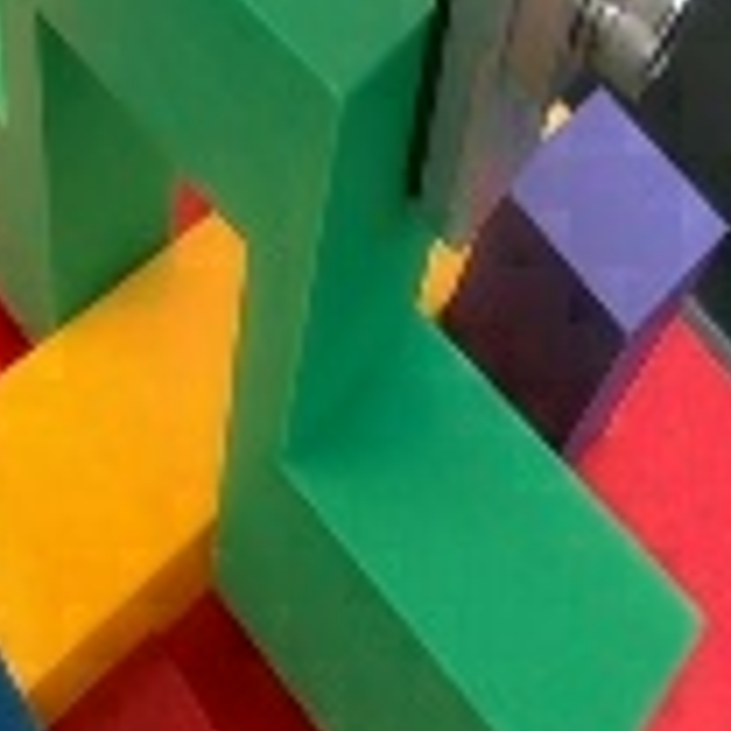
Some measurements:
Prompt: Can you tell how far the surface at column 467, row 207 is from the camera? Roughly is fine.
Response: 0.12 m.

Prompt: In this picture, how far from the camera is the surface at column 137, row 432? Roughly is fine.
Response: 0.19 m.

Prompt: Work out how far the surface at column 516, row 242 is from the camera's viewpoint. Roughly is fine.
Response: 0.20 m.

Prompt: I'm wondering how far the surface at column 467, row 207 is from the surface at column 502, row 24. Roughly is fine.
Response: 0.02 m.

